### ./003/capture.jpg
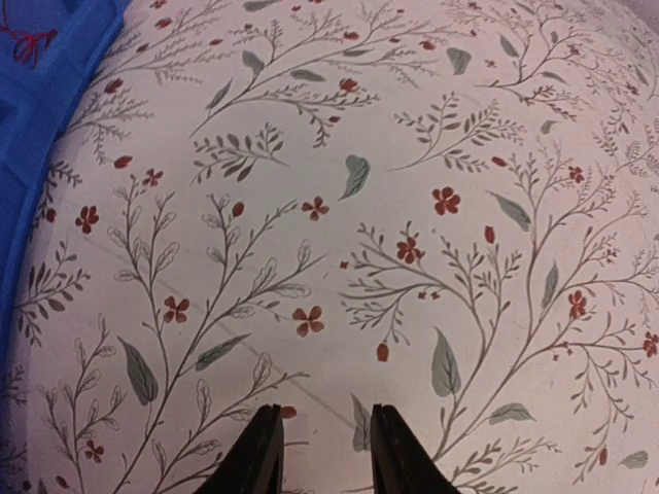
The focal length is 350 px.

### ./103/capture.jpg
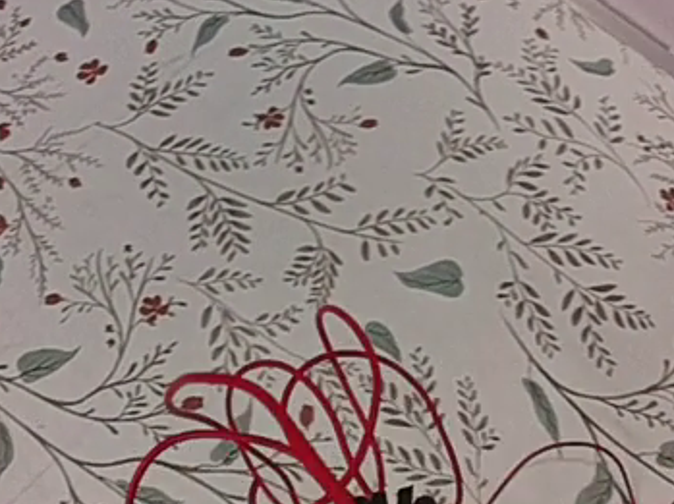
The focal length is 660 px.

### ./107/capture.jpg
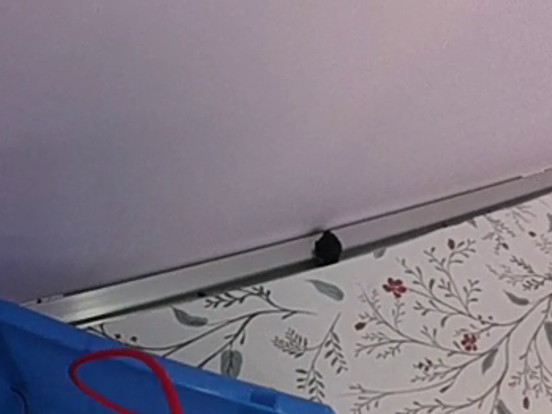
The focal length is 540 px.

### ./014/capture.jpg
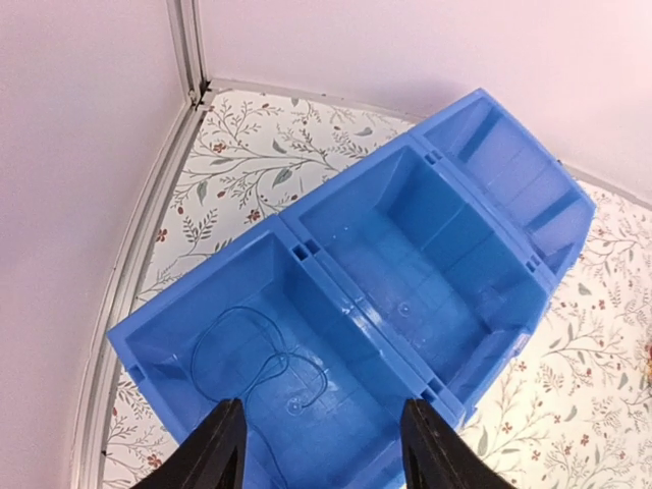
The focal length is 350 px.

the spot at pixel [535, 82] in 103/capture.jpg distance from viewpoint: 34.8cm.
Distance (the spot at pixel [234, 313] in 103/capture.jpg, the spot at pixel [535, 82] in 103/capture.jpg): 20.6cm.
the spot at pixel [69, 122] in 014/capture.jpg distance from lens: 24.0cm.
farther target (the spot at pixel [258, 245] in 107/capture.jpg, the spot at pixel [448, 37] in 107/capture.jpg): The spot at pixel [258, 245] in 107/capture.jpg.
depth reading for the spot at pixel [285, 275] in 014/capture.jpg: 29.6cm.
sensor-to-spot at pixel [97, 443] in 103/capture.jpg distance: 27.4cm.
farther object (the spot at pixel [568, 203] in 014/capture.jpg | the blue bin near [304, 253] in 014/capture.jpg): The spot at pixel [568, 203] in 014/capture.jpg.
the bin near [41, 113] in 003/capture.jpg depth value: 14.5cm.
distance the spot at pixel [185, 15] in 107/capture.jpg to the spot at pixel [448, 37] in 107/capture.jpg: 18.0cm.
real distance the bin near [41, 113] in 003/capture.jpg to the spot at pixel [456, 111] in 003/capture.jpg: 24.9cm.
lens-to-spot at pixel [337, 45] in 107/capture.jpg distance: 29.2cm.
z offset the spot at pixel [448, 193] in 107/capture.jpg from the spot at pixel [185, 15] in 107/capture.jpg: 27.8cm.
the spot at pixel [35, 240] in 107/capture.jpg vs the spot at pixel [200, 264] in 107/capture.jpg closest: The spot at pixel [35, 240] in 107/capture.jpg.
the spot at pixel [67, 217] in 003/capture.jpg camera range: 16.6cm.
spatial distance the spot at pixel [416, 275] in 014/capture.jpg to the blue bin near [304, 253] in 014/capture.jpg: 17.3cm.
